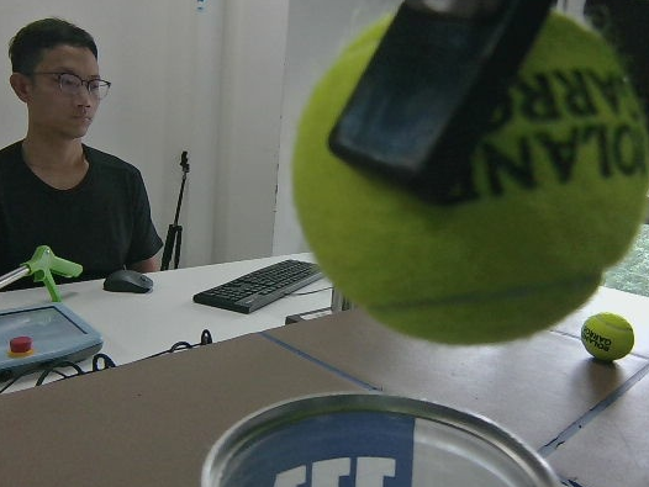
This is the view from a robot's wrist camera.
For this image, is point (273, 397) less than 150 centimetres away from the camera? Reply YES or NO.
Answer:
YES.
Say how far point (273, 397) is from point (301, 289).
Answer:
779 millimetres.
